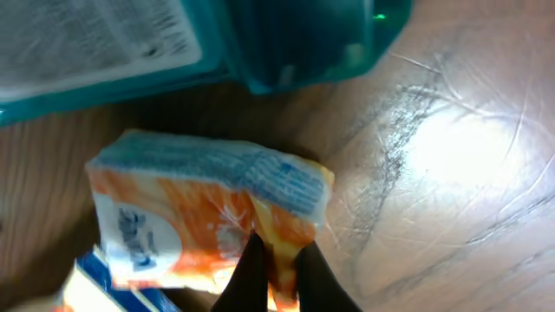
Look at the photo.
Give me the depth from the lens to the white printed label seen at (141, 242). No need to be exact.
The white printed label seen at (141, 242) sits about 4 inches away.

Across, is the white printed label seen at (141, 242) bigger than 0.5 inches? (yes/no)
Yes.

